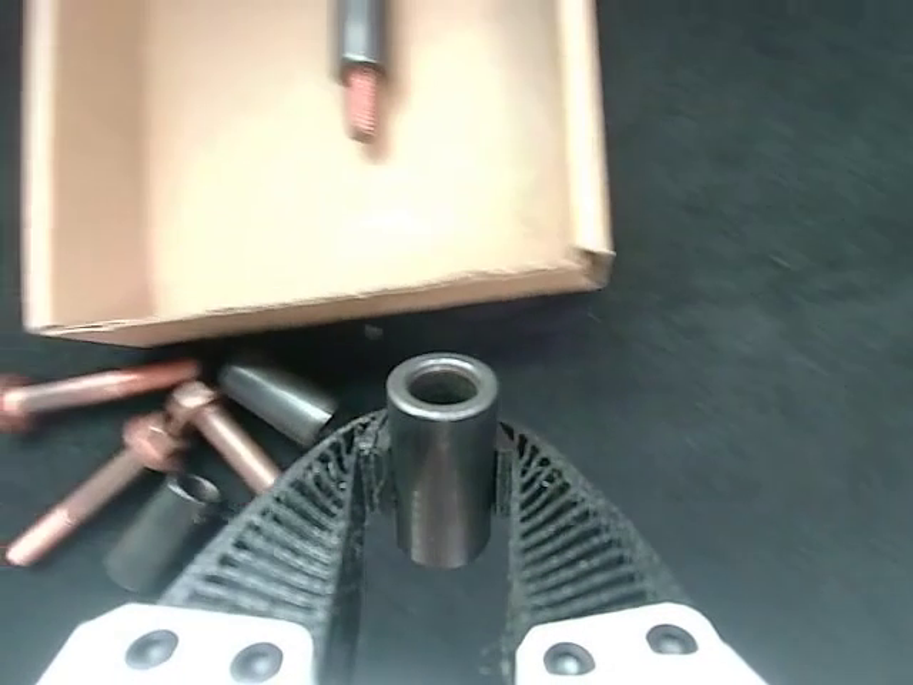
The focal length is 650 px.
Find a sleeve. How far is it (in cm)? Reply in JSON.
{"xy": [442, 478], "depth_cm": 11.2}
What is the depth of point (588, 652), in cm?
7.5
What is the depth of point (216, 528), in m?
0.202
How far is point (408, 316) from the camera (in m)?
0.200
